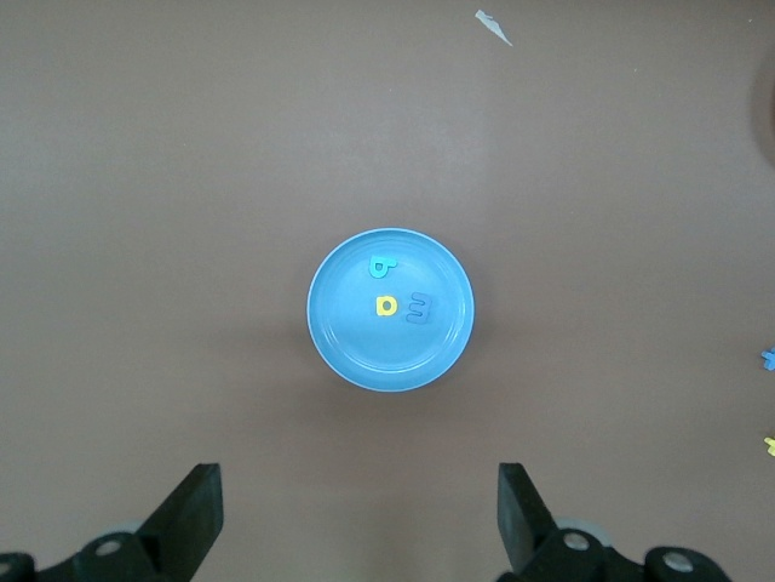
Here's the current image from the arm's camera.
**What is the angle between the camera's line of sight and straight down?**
8 degrees

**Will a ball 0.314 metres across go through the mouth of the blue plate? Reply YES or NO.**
NO

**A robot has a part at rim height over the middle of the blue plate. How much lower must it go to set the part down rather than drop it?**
0.018 metres

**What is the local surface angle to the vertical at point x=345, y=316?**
83 degrees

